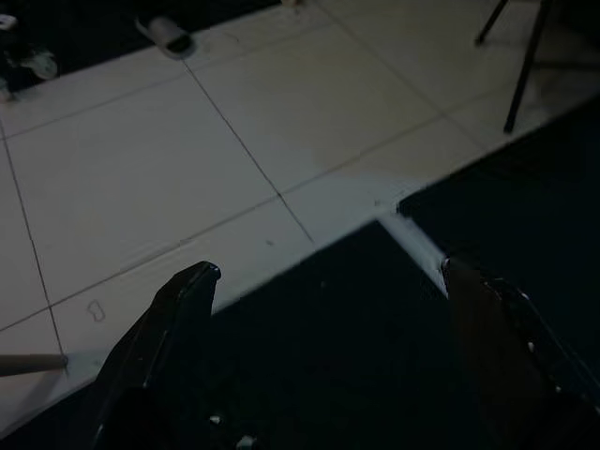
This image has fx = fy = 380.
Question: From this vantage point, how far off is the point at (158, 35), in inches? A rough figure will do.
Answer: around 47 in

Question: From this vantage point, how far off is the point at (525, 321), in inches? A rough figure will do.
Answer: around 3 in

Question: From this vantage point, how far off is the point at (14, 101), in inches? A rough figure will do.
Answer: around 43 in

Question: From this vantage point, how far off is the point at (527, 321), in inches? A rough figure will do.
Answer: around 3 in

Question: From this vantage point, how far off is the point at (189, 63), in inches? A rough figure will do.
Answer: around 48 in

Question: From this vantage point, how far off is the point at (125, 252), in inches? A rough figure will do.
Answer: around 34 in

